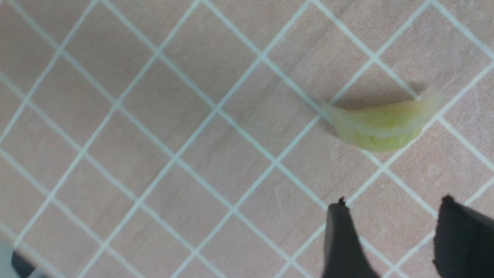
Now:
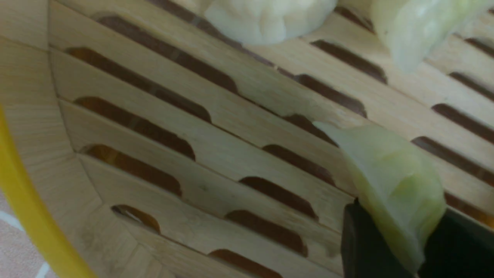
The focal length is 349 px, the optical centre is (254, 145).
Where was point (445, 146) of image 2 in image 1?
out of view
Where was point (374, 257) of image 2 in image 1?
on the gripper
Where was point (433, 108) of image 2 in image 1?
out of view
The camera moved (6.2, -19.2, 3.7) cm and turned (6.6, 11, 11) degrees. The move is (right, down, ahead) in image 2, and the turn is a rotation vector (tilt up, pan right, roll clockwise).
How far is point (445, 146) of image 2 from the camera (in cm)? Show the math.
Match in image 1: out of view, so can't triangulate
Estimated depth ~ 11.8 cm
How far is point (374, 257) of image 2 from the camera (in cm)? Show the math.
Match in image 1: it moves with the camera, so can't triangulate
Estimated depth ~ 8.5 cm
